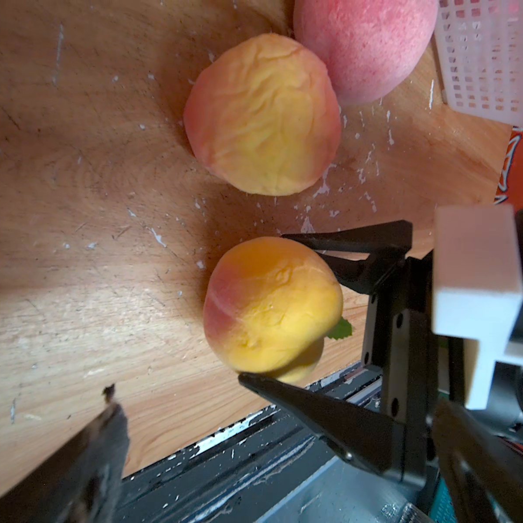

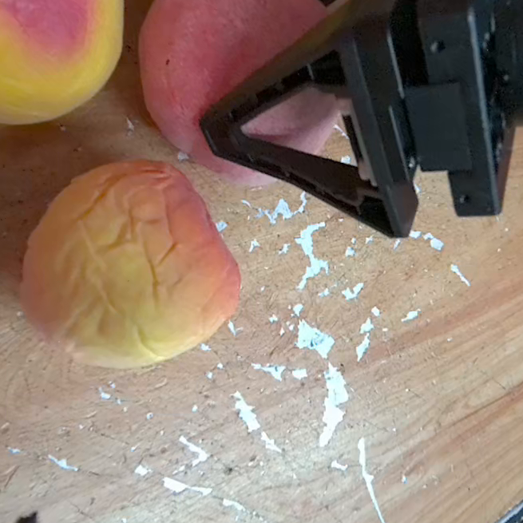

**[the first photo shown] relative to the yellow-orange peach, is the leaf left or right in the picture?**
right

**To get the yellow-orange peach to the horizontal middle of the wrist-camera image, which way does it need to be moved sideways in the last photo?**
right

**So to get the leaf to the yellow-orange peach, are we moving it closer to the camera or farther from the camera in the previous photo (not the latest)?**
closer

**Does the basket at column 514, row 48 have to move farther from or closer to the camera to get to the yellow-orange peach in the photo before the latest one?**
closer

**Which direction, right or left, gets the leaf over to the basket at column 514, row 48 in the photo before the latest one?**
right

